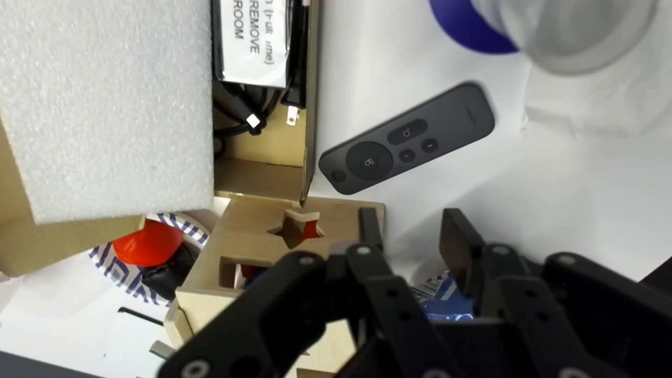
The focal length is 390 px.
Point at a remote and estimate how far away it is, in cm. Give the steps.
Pixel: (407, 137)
Edges: (328, 179), (487, 103)
Span in the image = √((487 − 328)² + (179 − 103)²) = 176 px
Real span ≈ 14.1 cm
Distance = focal length × real span ÷ span in the image = 390 × 14.1 ÷ 176 = 31.2 cm
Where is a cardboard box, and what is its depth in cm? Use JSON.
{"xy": [260, 177], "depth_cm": 32.3}
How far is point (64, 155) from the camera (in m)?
0.243
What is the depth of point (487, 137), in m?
0.299
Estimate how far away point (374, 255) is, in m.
0.124
